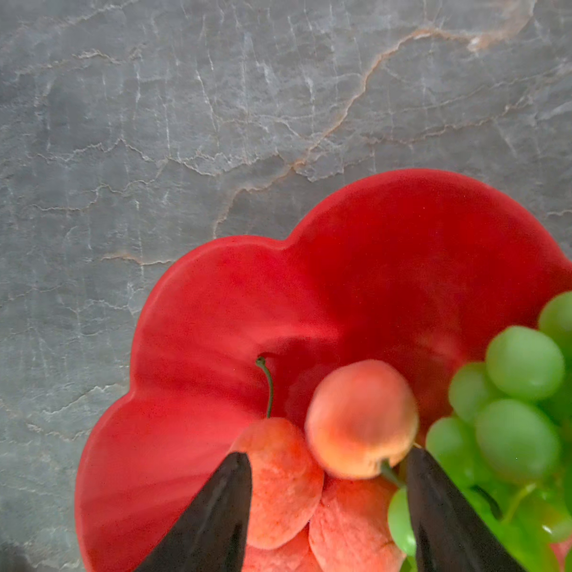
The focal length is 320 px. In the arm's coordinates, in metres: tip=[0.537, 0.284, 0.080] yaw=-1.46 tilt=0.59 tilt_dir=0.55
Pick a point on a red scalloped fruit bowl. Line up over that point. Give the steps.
Red scalloped fruit bowl: at (417, 263)
Where the gripper would land: (346, 438)
Error right in the picture ~ 0.026 m
Error up in the picture ~ 0.060 m
Picture right, in the arm's axes = (cos(yaw), sin(yaw)) = (cos(-1.46), sin(-1.46)) = (0.111, -0.994)
Picture up, in the arm's axes = (-sin(yaw), cos(yaw)) = (0.994, 0.111)
Move = error right * picture right + error up * picture up = 0.026 * (0.111, -0.994) + 0.060 * (0.994, 0.111) = (0.063, -0.019) m
Target = tip + move = (0.537, 0.284) + (0.063, -0.019) = (0.600, 0.265) m
Distance to move = sqrt(0.063**2 + (-0.019)**2) = 0.066 m
Lined up to begin with (within 0.02 m)? 0.066 >= 0.02, so no
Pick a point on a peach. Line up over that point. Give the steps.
Peach: at (287, 473)
Where the gripper would land: (346, 438)
Error right in the picture ~ -0.020 m
Error up in the picture ~ -0.012 m
Picture right, in the arm's axes = (cos(yaw), sin(yaw)) = (cos(-1.46), sin(-1.46)) = (0.111, -0.994)
Picture up, in the arm's axes = (-sin(yaw), cos(yaw)) = (0.994, 0.111)
Move = error right * picture right + error up * picture up = -0.020 * (0.111, -0.994) + (-0.012) * (0.994, 0.111) = (-0.014, 0.019) m
Target = tip + move = (0.537, 0.284) + (-0.014, 0.019) = (0.523, 0.303) m
Distance to move = sqrt((-0.014)**2 + 0.019**2) = 0.024 m
Lined up to begin with (within 0.02 m)? 0.024 >= 0.02, so no
